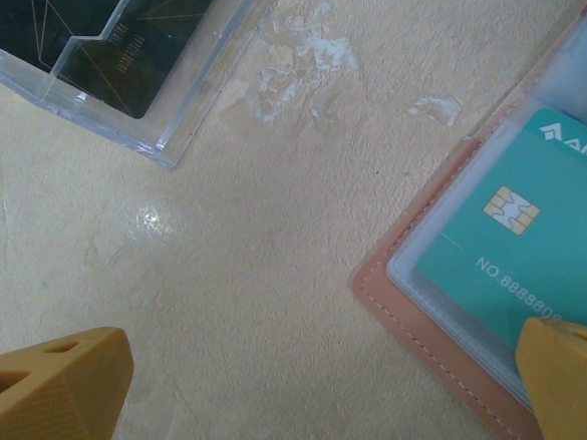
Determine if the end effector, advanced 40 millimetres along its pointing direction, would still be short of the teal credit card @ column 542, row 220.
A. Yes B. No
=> B
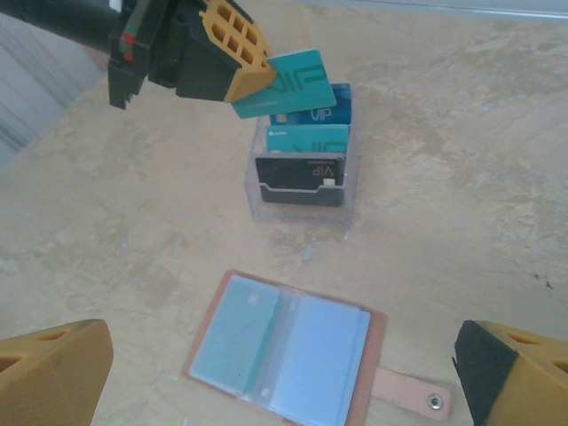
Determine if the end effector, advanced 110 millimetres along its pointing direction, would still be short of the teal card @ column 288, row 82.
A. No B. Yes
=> B
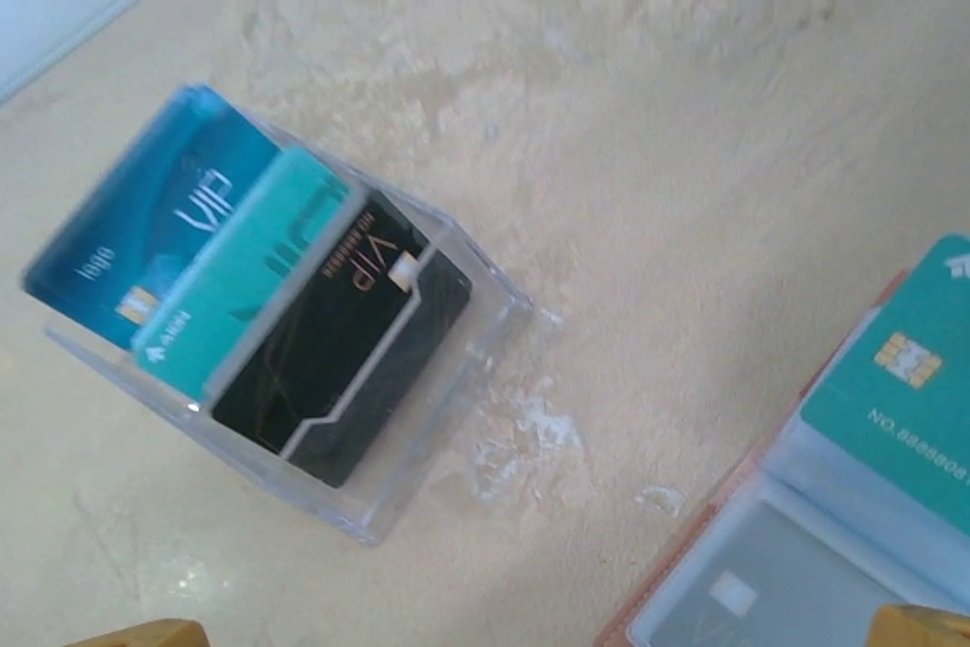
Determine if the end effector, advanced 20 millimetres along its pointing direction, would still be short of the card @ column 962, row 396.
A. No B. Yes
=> B
